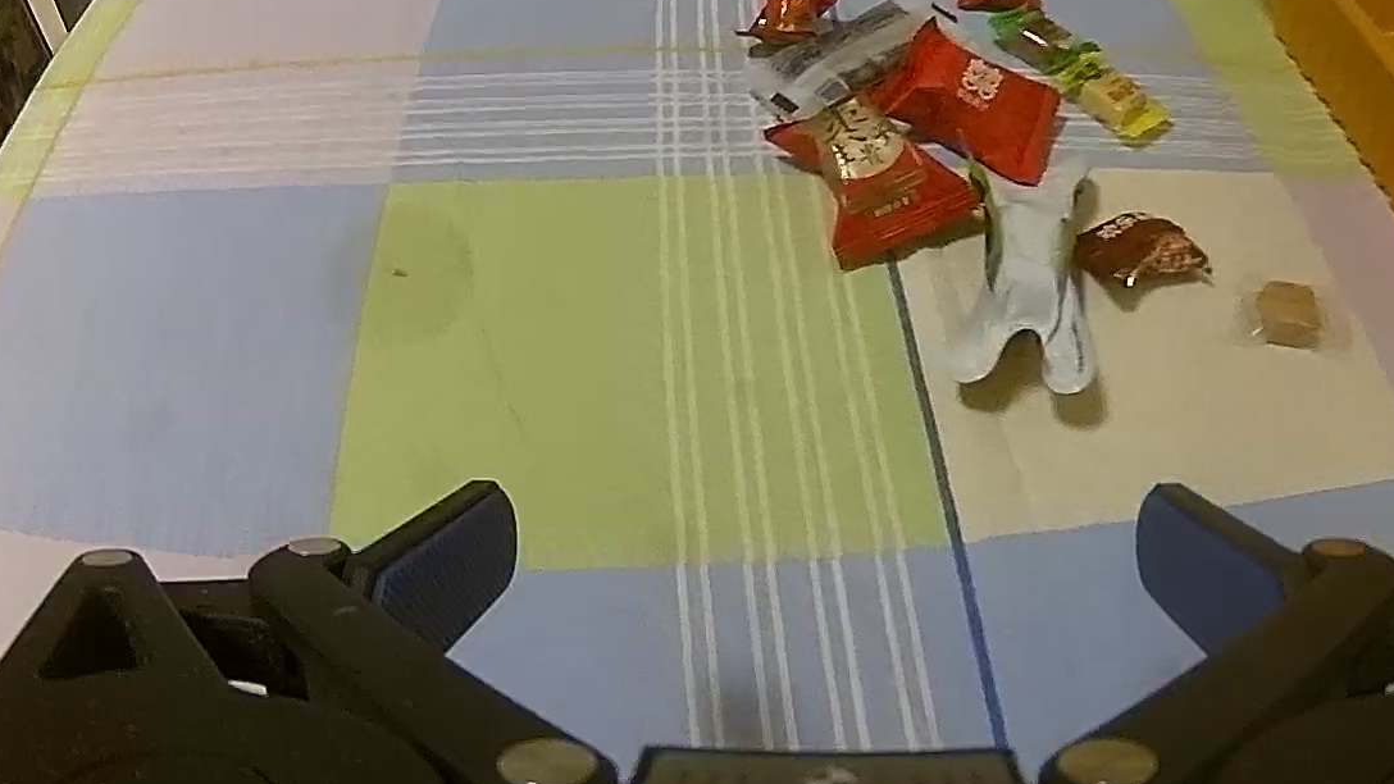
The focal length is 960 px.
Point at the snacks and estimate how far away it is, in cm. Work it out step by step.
Pixel: (943, 115)
Edge pixels: (898, 60), (1048, 150)
Apparent span = √((1048 − 898)² + (150 − 60)²) = 175 px
Actual span ≈ 6.6 cm
Depth = focal length × actual span / apparent span = 960 × 6.6 / 175 = 36.2 cm
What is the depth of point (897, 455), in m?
0.273
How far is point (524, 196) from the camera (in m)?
0.325
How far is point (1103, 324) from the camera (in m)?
0.309
